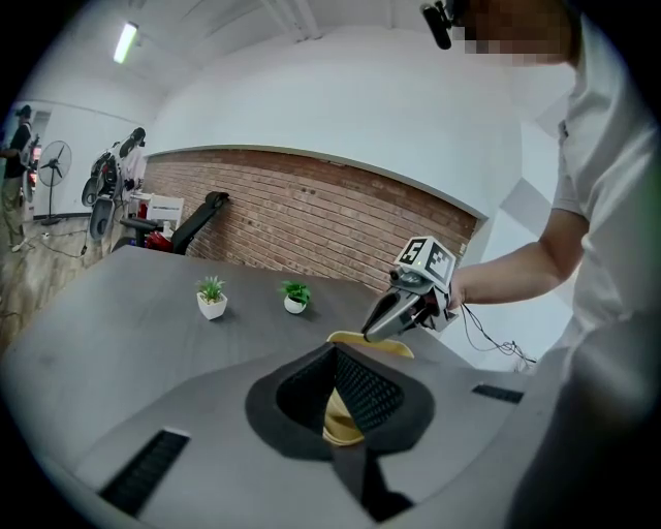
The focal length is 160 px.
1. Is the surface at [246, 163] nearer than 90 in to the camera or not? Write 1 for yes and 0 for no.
1
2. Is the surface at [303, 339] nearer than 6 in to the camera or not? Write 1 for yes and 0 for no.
0
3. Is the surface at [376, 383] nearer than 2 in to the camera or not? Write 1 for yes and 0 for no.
0
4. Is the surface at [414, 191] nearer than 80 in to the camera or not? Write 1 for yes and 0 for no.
1
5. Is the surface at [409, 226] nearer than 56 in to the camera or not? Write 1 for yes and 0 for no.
1
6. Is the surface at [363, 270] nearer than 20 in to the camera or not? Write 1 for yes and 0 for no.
0
